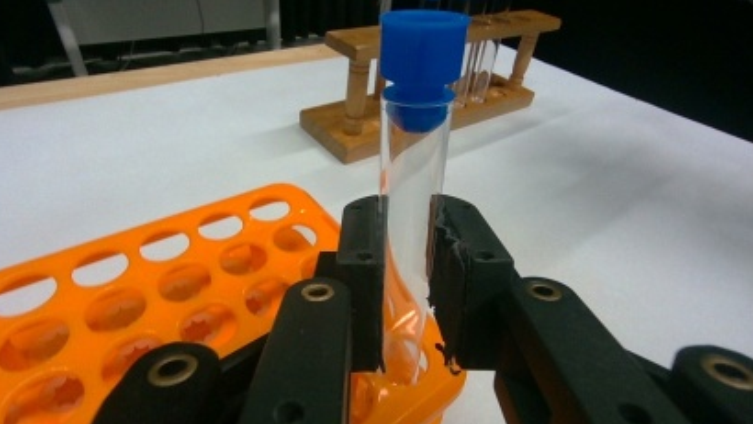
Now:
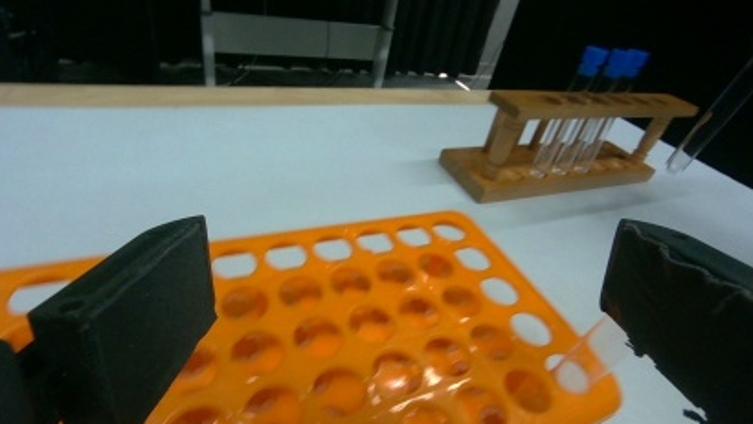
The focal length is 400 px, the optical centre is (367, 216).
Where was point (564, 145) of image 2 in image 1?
hidden
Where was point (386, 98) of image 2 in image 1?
[249, 63]
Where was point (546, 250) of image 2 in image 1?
hidden
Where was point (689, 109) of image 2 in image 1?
[552, 22]
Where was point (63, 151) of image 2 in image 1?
out of view
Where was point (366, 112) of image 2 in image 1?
[217, 84]
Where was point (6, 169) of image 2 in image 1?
out of view
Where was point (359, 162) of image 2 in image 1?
[202, 143]
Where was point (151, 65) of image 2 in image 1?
[3, 71]
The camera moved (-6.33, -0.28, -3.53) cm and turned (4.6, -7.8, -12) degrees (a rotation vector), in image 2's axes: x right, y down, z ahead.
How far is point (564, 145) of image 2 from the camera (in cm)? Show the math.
Match in image 1: hidden, so can't triangulate
Estimated depth ≈ 36.9 cm
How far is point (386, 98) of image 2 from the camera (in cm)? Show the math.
Match in image 1: (249, 63)
Lens distortion: small
With the camera's turn undone = (249, 63) rotated by (-4.6, 7.8, 12) degrees = (337, 87)
Parallax in x = 337 - 386 = -49 px
Pixels from centre = 337 - 367 = -30 px
Depth = (focal length * move right - pixels from centre * move ahead) / parallax = (400 * (-6.33) - (-30) * (-3.53)) / (-49) = (-2532 - 105.9) / (-49) = -2637.9 / (-49) = 53.8 cm
